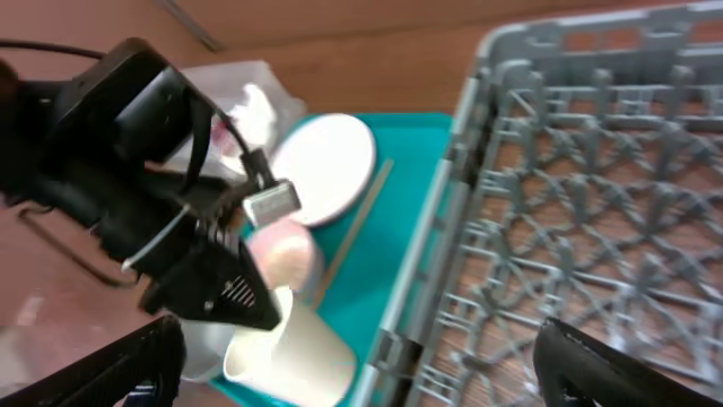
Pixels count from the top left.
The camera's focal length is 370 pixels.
[request] Depth-wise, the spot at (x=294, y=58) or the plate @ (x=328, y=167): which comes first?
[reply] the plate @ (x=328, y=167)
[request] If I'm looking through this camera, how far away is the spot at (x=617, y=154)?
[reply] ~350 mm
[request] what is distance of the spot at (x=313, y=346) to the camera
[reply] ~279 mm
[request] Find the depth of the spot at (x=379, y=91).
[reply] ~586 mm
[request] Let me know the depth of the spot at (x=124, y=92).
[reply] ~231 mm
[request] The spot at (x=471, y=321) or the spot at (x=212, y=296): which one is farther away from the camera?
[reply] the spot at (x=471, y=321)
[request] Give the 3D distance separating the plate @ (x=328, y=167) and the spot at (x=294, y=58).
[reply] ~331 mm
